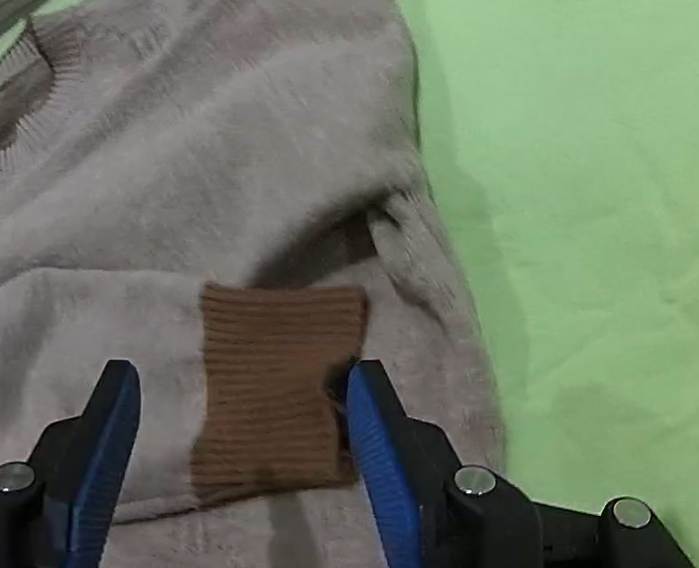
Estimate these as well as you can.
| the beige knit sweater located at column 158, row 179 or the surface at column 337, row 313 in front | the surface at column 337, row 313 |
